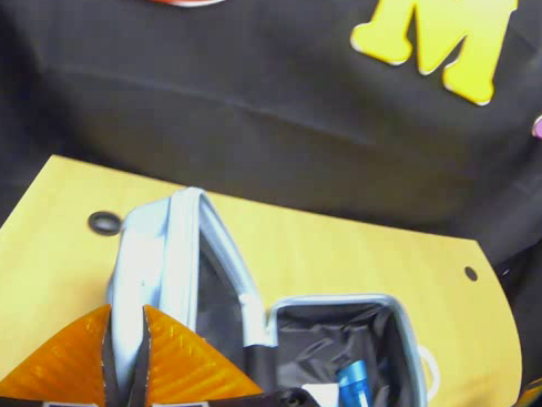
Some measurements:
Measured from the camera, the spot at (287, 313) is 0.426 m away.
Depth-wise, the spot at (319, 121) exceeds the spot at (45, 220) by 0.170 m.
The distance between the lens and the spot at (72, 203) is 0.458 m.
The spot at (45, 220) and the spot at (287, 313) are 0.350 m apart.
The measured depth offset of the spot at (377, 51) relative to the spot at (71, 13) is 0.128 m.
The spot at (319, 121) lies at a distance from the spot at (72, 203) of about 0.421 m.
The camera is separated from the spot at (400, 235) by 0.766 m.
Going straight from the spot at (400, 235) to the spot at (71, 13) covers 0.794 m.
